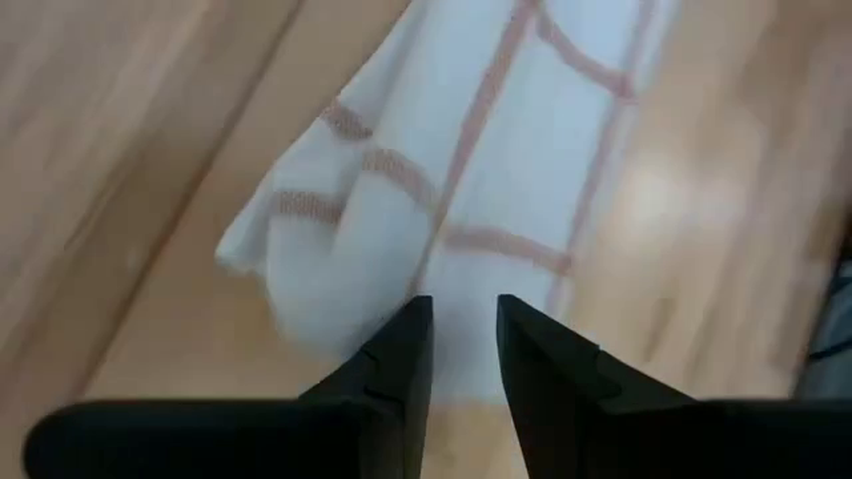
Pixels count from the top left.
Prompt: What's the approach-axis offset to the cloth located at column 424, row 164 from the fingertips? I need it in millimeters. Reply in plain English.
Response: Along the gripper's pointing direction, the cloth located at column 424, row 164 lies ahead of the fingertips by 41 mm.

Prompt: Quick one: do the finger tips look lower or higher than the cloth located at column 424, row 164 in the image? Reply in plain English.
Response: The finger tips are lower in the image.

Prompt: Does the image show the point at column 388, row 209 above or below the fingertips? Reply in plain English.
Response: The point at column 388, row 209 appears above the fingertips in the image.

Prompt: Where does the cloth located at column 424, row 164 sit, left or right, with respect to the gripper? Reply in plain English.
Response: To line up with the cloth located at column 424, row 164, the gripper must shift left.

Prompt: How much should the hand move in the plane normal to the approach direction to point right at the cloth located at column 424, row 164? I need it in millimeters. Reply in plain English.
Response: The in-plane displacement from the gripper axis to the cloth located at column 424, row 164 amounts to 12 mm to the left and 32 mm up.

